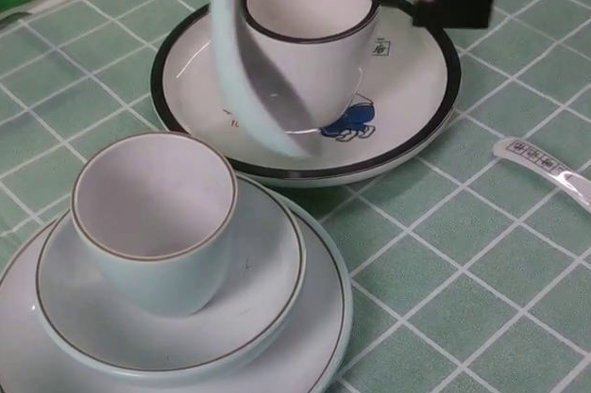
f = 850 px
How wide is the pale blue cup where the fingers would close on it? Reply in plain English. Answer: 70 millimetres or so.
